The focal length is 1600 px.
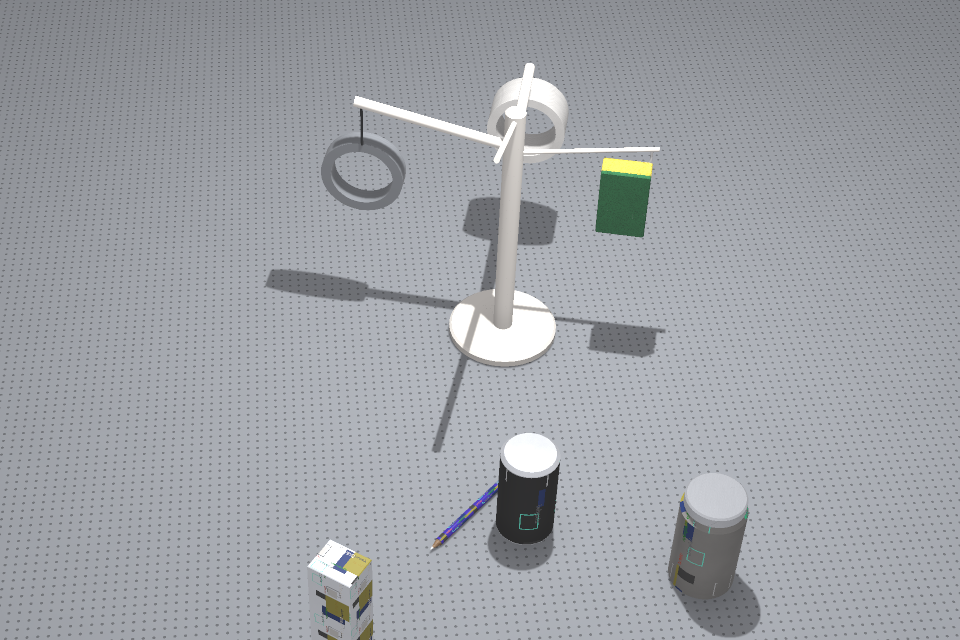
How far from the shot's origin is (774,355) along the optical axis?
2048 millimetres

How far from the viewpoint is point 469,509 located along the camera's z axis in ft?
6.000

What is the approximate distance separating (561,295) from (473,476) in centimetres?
34.3

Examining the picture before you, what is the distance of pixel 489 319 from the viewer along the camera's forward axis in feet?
6.752

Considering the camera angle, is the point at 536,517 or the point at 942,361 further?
the point at 942,361

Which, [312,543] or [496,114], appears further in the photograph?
[496,114]

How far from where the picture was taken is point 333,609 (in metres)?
1.557

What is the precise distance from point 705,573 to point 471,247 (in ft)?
2.118

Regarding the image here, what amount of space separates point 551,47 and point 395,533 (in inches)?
40.39

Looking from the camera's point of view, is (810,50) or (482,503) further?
(810,50)

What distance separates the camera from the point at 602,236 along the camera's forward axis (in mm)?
2211

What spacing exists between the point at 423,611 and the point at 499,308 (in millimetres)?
448

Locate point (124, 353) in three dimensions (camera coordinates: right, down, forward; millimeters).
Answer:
(-446, 42, 2008)

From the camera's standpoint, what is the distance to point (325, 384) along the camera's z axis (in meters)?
1.981

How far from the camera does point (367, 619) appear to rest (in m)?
1.594

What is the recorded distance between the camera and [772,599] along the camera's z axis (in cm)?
176.2

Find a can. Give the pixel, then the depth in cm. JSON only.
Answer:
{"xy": [527, 488], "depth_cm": 173.5}

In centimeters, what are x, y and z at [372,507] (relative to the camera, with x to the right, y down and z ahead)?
(-12.4, 21.6, 183.8)
